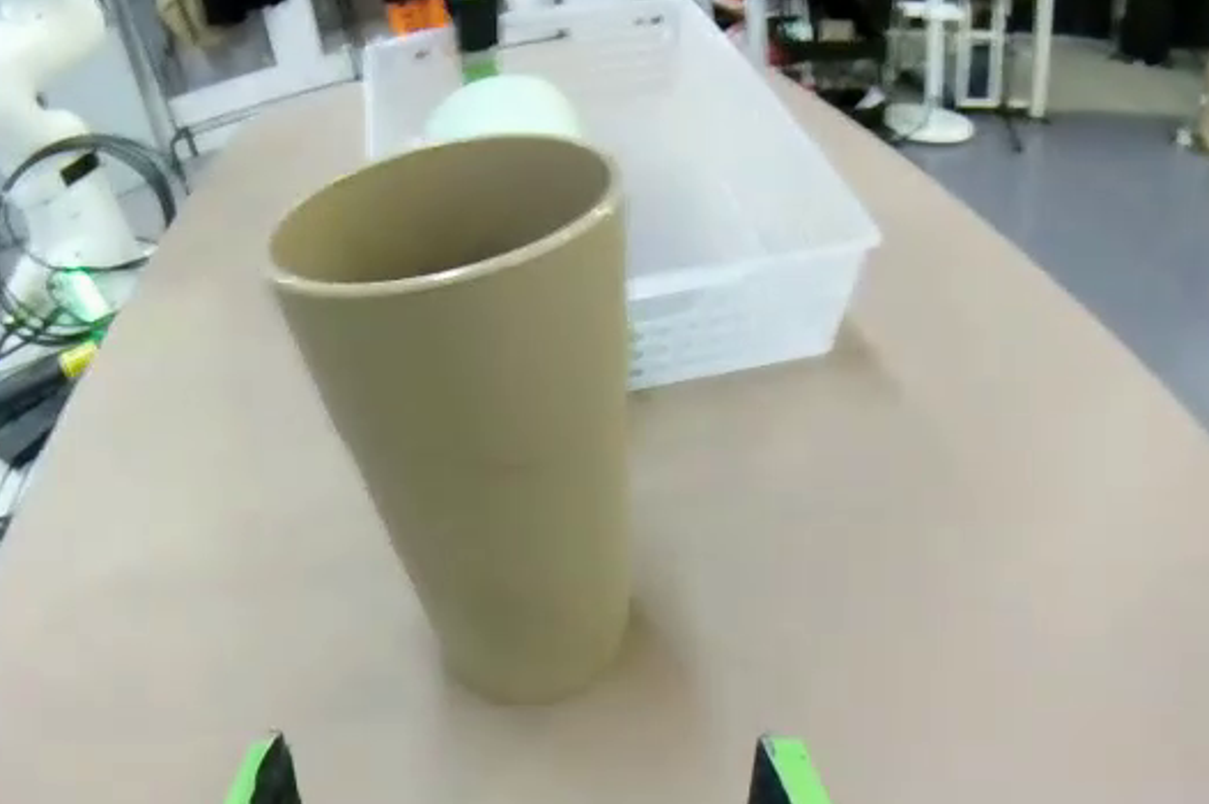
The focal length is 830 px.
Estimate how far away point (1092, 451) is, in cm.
29.8
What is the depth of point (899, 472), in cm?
31.0
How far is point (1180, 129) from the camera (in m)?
2.58
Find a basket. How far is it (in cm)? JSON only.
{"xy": [759, 221], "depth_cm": 42.6}
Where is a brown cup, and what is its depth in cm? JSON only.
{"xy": [483, 444], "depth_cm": 18.0}
